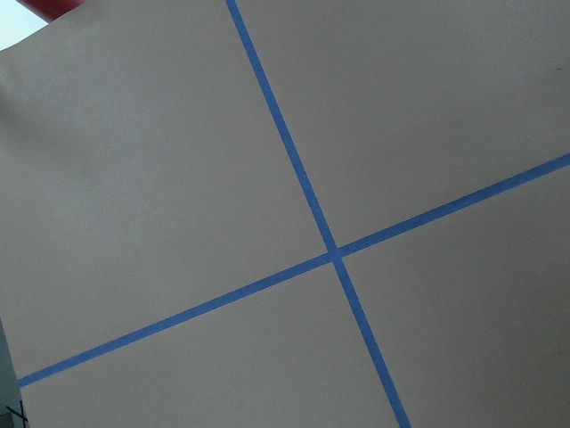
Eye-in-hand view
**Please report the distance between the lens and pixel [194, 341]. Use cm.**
About 43.6 cm from the camera.

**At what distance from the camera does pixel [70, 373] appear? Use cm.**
About 46.5 cm from the camera.

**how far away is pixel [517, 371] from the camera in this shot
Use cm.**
Somewhere near 36.8 cm.

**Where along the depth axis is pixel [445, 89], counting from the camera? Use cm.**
40.3 cm from the camera.

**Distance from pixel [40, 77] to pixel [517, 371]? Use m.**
They're about 0.613 m apart.

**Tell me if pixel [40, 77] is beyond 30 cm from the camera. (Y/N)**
Y

